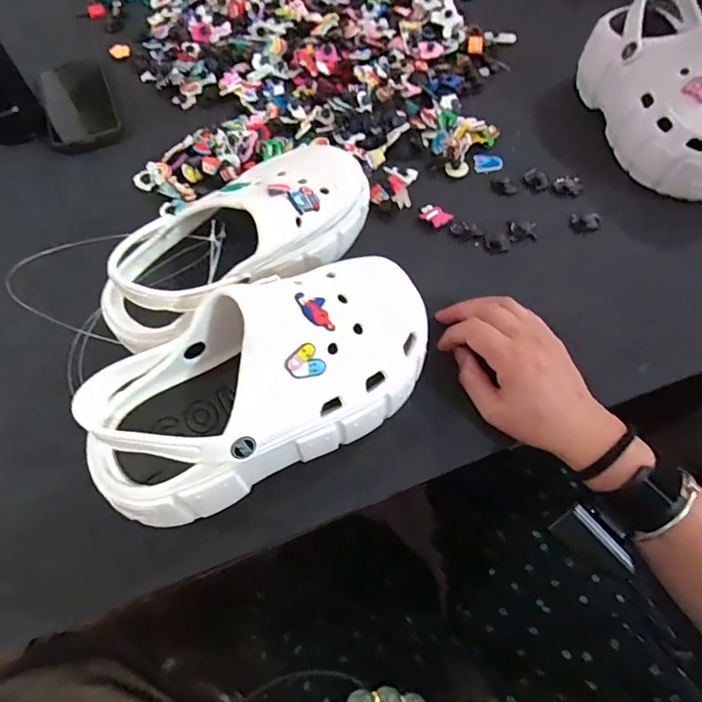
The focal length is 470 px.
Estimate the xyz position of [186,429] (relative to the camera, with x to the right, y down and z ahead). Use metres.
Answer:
(-0.109, 0.052, 0.310)

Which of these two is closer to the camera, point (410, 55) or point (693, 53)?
point (693, 53)

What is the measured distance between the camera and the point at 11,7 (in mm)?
641

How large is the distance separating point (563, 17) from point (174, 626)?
1094 mm

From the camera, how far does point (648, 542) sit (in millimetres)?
331

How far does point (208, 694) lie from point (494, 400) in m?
0.60

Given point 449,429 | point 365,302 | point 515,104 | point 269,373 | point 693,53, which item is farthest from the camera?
point 515,104

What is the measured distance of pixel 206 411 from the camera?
1.038 ft

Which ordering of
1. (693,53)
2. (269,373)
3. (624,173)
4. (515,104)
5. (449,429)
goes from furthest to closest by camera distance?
(515,104) > (624,173) > (693,53) > (449,429) > (269,373)

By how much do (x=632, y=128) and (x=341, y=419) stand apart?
1.407 ft

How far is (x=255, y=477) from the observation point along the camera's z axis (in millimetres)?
318

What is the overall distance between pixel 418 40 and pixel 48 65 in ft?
1.54

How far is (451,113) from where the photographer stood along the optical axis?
525mm

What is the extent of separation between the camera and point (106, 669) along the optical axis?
675 mm

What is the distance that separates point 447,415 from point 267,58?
49.9cm

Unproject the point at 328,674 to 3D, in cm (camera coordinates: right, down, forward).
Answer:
(-2.0, 29.6, 42.8)

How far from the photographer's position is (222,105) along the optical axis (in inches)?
21.90

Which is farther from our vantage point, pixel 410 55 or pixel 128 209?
pixel 410 55

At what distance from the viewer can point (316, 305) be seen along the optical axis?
0.31 metres

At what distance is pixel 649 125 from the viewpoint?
0.46 metres

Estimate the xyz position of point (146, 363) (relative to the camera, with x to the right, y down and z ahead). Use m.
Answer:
(-0.134, 0.008, 0.307)

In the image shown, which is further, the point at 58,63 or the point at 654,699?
the point at 58,63

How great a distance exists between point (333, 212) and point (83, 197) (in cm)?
29.8
